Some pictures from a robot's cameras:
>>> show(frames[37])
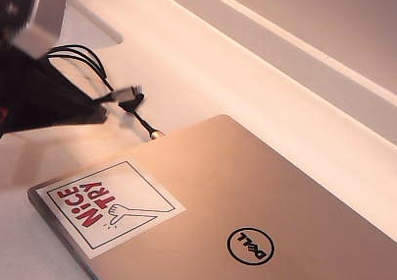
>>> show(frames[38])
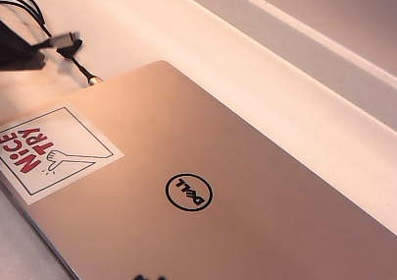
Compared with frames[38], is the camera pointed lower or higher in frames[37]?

higher

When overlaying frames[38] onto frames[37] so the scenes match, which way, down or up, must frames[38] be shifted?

down

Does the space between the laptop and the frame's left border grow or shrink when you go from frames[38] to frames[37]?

grow

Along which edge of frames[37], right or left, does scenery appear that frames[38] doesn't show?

left

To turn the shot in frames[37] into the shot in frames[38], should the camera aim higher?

no

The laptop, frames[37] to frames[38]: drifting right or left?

left

